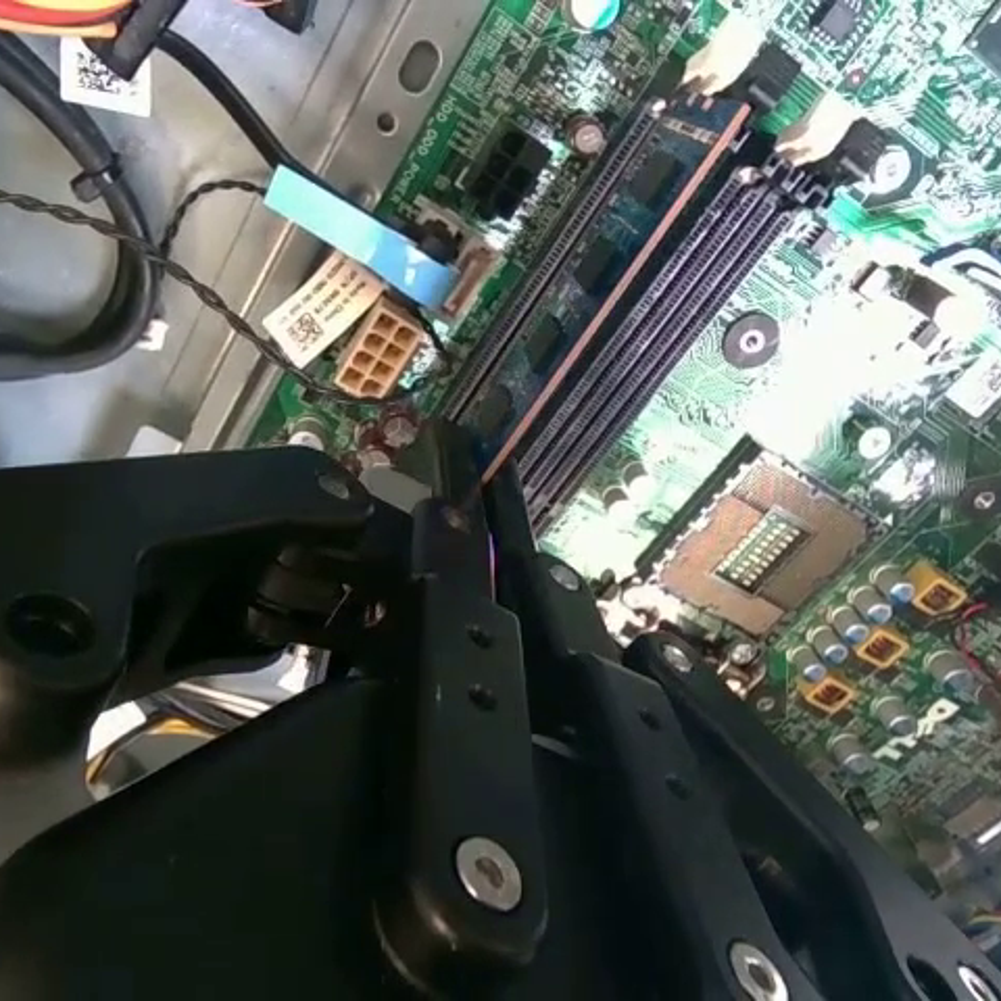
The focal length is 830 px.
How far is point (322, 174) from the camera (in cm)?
16.3
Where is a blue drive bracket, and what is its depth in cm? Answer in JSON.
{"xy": [299, 199], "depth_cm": 14.1}
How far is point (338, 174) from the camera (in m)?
0.162
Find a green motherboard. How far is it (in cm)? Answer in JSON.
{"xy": [874, 428], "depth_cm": 18.2}
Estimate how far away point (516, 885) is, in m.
0.063
